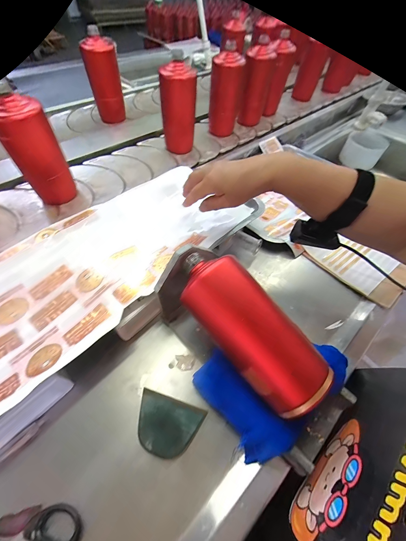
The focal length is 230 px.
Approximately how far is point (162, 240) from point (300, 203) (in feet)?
0.72

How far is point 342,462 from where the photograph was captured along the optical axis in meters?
0.22

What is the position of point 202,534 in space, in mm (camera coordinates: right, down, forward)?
(-1, 258, 225)

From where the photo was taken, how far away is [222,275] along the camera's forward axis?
25.5 cm

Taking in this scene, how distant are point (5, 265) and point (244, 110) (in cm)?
74.4

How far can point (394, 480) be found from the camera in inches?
6.75

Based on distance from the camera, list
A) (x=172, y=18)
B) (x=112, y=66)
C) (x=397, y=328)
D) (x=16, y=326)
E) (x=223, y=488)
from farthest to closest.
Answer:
(x=172, y=18) > (x=397, y=328) > (x=112, y=66) > (x=16, y=326) > (x=223, y=488)

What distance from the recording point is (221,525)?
0.23 metres

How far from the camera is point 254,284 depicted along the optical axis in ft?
0.85

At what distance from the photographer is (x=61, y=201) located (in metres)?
0.47

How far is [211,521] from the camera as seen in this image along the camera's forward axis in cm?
23.1

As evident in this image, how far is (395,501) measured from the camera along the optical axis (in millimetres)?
160

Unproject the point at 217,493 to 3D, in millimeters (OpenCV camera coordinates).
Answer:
(15, 238, 246)

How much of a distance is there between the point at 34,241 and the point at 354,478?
0.50m

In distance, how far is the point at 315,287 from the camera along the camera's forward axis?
411 millimetres

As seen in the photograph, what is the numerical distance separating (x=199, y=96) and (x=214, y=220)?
2.464 feet

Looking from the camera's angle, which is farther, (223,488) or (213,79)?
(213,79)

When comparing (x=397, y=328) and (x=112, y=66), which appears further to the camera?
(x=397, y=328)

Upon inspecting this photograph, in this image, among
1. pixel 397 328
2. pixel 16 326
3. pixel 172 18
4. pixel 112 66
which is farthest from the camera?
pixel 172 18

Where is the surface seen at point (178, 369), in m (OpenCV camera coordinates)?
(-0.033, 0.137, 0.318)

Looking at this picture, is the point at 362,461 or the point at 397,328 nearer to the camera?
the point at 362,461

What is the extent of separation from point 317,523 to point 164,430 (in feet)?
0.54
